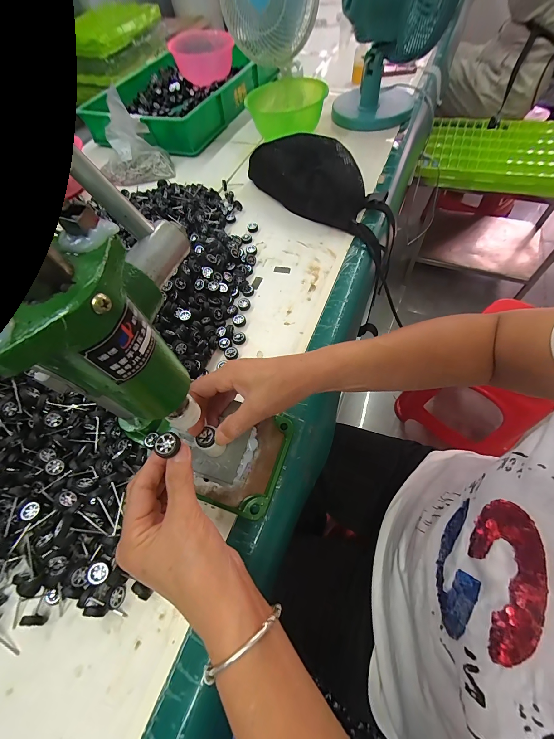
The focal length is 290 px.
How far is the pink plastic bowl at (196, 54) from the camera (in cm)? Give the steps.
Endpoints: (167, 44), (234, 44)
Physical span ≈ 20.7 cm
Span in pixels = 234 − 167 = 67 px
Distance from the camera = focal length × physical span ÷ span in pixels = 290 × 20.7 ÷ 67 = 89.6 cm
